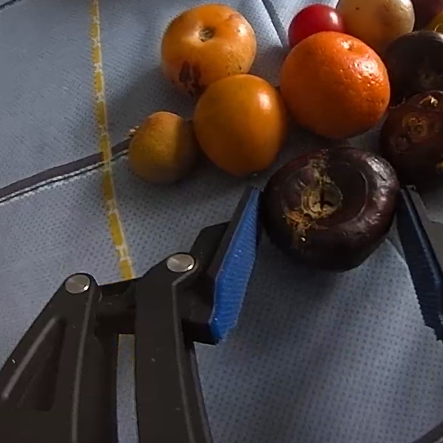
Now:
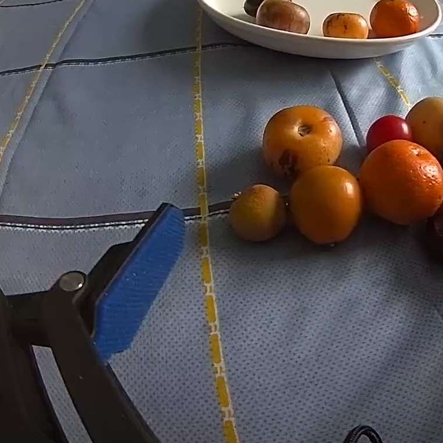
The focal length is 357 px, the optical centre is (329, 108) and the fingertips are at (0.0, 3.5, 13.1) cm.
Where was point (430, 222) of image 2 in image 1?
[384, 135]
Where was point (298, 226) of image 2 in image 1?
[210, 157]
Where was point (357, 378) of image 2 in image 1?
[306, 344]
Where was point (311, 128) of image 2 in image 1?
[214, 30]
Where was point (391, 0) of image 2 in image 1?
out of view
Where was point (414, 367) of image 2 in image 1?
[374, 324]
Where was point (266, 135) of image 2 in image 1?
[163, 47]
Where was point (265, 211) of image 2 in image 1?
[166, 145]
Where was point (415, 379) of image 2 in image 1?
[377, 340]
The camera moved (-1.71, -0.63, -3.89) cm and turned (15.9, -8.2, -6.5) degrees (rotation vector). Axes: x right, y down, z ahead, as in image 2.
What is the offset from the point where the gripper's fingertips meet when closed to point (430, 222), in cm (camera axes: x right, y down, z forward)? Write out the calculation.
In image 1: (384, 135)
Lens distortion: too large to triangulate
Estimated depth ≈ 18.0 cm
Right of the camera ≈ 5.5 cm
Down from the camera ≈ 6.2 cm
Offset = (right, down, depth) - fingertips = (5.5, 6.2, 18.0) - (0.0, 3.5, 13.1) = (5.5, 2.7, 4.9) cm
Between the fingers? no
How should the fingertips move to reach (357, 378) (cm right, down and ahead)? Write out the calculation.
In image 1: (306, 344)
Lens distortion: too large to triangulate
Estimated depth ≈ 11.8 cm
Right of the camera ≈ 1.2 cm
Down from the camera ≈ 11.4 cm
Offset = (right, down, depth) - fingertips = (1.2, 11.4, 11.8) - (0.0, 3.5, 13.1) = (1.2, 7.9, -1.3) cm
Between the fingers? no
